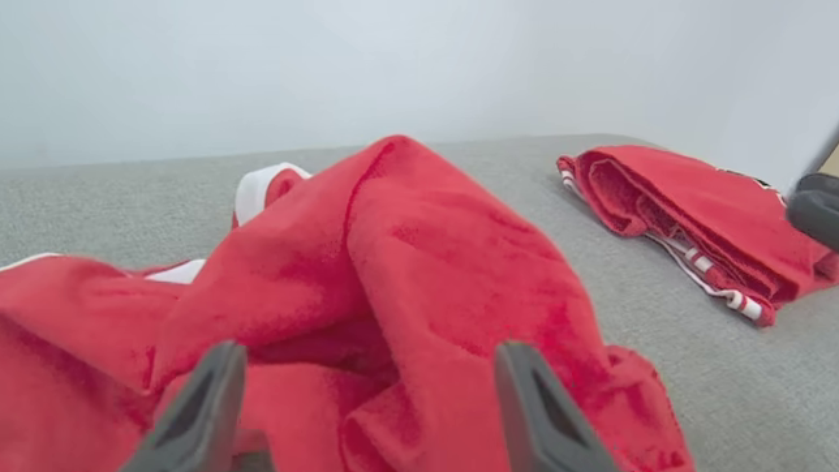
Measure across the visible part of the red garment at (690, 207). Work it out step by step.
True span ≈ 14.2 cm
Endpoints: (601, 149), (816, 290)
Span in pixels = √((816 − 601)² + (290 − 149)²) = 257 px
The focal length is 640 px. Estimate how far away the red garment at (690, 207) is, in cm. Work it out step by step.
Depth = focal length × true span / span in pixels = 640 × 14.2 / 257 = 35.4 cm
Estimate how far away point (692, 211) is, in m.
0.373
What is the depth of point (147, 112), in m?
0.486
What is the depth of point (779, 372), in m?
0.328
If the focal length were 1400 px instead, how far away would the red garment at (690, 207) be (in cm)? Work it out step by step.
Depth = focal length × true span / span in pixels = 1400 × 14.2 / 257 = 77.4 cm
